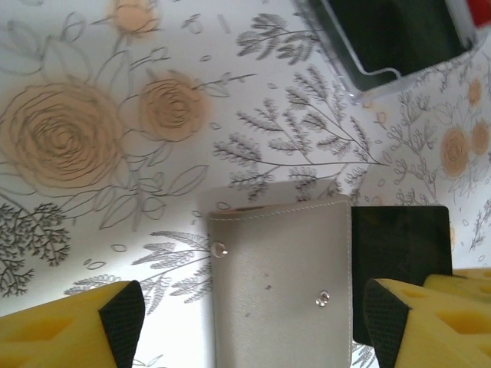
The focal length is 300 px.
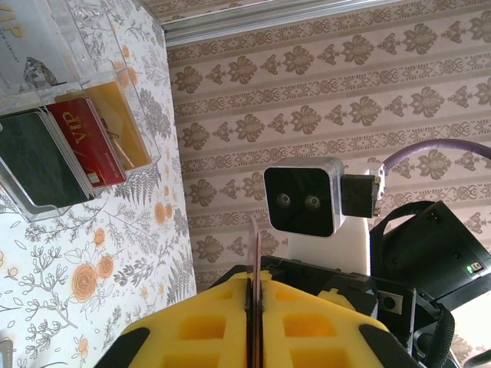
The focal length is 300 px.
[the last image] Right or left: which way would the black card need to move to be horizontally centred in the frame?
right
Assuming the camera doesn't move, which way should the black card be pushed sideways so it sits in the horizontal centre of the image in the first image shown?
left
